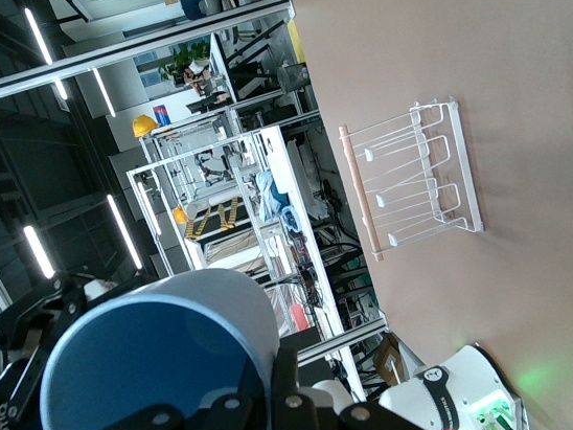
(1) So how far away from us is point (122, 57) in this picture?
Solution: Approximately 123.5 cm
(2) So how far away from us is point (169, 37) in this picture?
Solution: Approximately 122.6 cm
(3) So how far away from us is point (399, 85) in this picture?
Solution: Approximately 78.6 cm
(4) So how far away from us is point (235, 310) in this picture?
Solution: Approximately 14.6 cm
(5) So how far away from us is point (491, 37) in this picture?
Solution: Approximately 51.4 cm
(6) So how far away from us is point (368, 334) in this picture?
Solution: Approximately 150.4 cm
